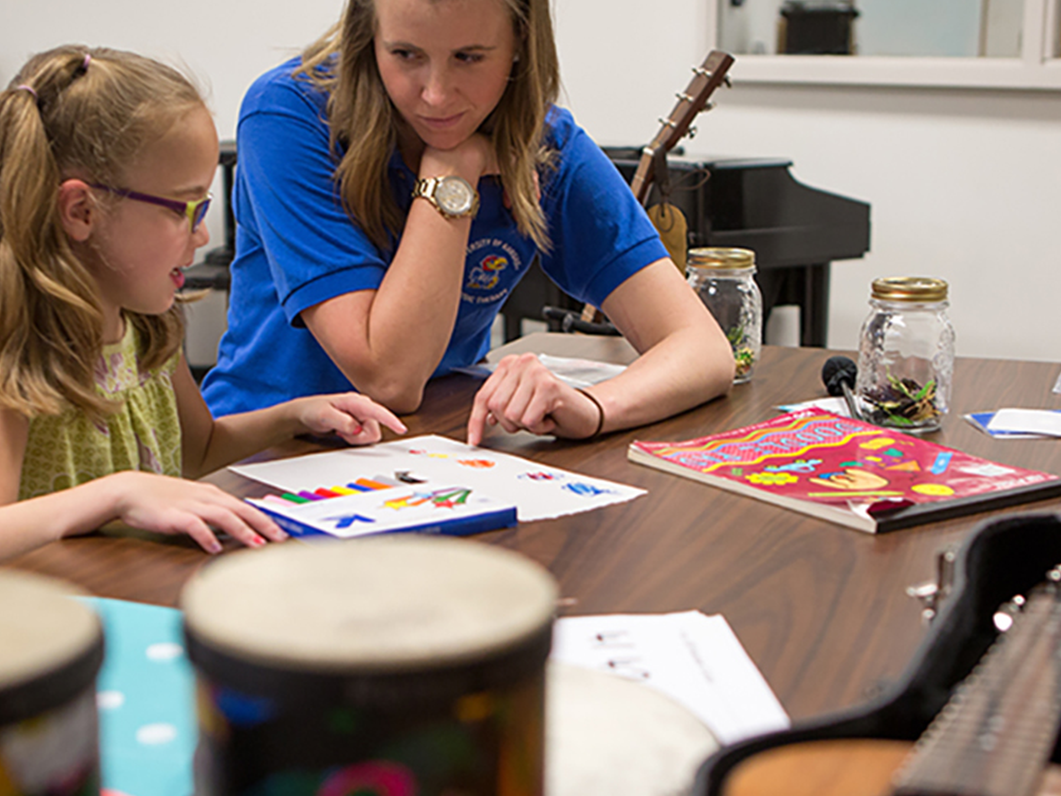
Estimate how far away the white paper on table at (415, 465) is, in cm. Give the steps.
Opposite edges: (233, 468), (645, 491)
Real size ≈ 36.2 cm
Size in pixels = √((645 - 233)² + (491 - 468)²) = 413 px
Focal length ≈ 1350 px
Distance = focal length × real size / size in pixels = 1350 × 36.2 / 413 = 118.3 cm
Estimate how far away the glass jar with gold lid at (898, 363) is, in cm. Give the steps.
Opposite edges: (915, 276), (900, 429)
Real size ≈ 16.6 cm
Size in pixels = √((915 - 900)² + (429 - 276)²) = 154 px
Distance = focal length × real size / size in pixels = 1350 × 16.6 / 154 = 145.5 cm
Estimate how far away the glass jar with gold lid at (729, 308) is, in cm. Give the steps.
Opposite edges: (717, 247), (741, 383)
Real size ≈ 17.6 cm
Size in pixels = √((741 - 717)² + (383 - 247)²) = 138 px
Distance = focal length × real size / size in pixels = 1350 × 17.6 / 138 = 172.2 cm
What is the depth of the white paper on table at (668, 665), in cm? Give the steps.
Opposite edges: (563, 617), (786, 728)
Real size ≈ 14.6 cm
Size in pixels = √((786 - 563)² + (728 - 617)²) = 249 px
Distance = focal length × real size / size in pixels = 1350 × 14.6 / 249 = 79.2 cm
